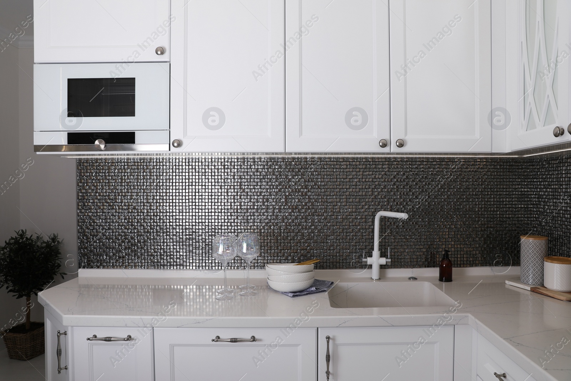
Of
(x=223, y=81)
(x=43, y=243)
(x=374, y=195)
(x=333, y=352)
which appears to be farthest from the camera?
(x=43, y=243)

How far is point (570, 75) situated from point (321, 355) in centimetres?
140

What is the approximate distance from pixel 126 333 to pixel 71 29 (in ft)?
4.55

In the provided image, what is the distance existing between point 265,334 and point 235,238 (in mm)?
477

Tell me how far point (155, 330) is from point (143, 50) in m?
1.24

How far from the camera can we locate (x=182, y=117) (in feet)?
5.30

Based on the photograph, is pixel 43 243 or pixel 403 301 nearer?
pixel 403 301

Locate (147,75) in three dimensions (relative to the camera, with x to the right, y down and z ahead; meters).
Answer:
(-0.64, -0.54, 1.61)

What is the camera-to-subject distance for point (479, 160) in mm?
1956

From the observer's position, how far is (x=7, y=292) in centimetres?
274

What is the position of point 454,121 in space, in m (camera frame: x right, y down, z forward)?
(0.79, -0.32, 1.63)

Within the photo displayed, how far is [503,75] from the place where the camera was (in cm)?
164

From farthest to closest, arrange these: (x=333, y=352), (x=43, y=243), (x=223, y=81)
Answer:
(x=43, y=243)
(x=223, y=81)
(x=333, y=352)

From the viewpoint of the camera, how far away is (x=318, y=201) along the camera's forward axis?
1944mm

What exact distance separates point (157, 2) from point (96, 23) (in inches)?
11.8

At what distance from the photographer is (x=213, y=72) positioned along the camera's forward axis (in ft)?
5.29

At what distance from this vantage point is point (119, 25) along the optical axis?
1615 mm

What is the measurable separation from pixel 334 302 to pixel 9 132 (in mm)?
2981

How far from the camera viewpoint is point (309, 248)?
1947mm

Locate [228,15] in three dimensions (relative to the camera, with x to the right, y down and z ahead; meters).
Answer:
(-0.26, -0.82, 1.62)

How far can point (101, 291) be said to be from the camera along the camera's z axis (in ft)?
5.46

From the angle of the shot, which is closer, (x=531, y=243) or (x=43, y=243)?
(x=531, y=243)

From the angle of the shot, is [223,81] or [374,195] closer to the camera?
[223,81]
